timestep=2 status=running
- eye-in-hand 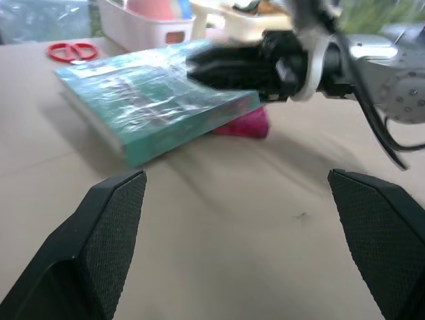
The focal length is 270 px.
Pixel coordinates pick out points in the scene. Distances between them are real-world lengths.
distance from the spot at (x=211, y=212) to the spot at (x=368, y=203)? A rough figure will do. 7 in
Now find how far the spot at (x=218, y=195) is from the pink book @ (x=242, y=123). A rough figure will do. 5 in
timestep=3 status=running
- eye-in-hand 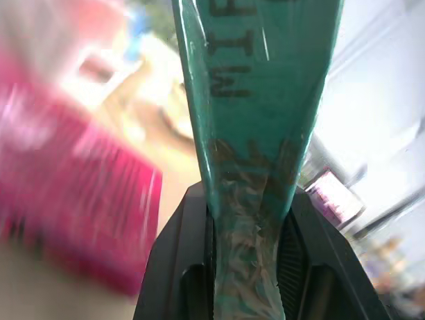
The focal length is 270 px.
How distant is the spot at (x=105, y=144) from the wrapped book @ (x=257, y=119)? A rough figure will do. 9 in
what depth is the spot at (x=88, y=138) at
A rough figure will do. 10 in
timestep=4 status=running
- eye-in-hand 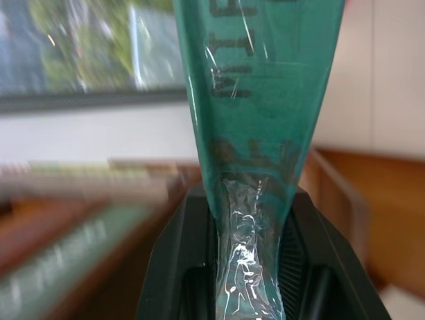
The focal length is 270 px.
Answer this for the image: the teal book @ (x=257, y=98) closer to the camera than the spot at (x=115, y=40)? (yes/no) yes
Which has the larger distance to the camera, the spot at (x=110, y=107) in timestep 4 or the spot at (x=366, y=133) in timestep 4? the spot at (x=110, y=107) in timestep 4
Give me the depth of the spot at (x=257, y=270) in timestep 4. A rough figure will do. 3 in
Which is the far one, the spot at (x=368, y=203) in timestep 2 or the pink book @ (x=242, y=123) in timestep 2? the pink book @ (x=242, y=123) in timestep 2
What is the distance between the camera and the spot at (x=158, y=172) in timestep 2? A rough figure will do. 11 in
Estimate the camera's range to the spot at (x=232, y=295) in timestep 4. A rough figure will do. 3 in
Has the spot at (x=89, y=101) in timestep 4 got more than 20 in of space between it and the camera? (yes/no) yes
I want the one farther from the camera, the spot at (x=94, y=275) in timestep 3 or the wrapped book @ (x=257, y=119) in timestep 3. the spot at (x=94, y=275) in timestep 3
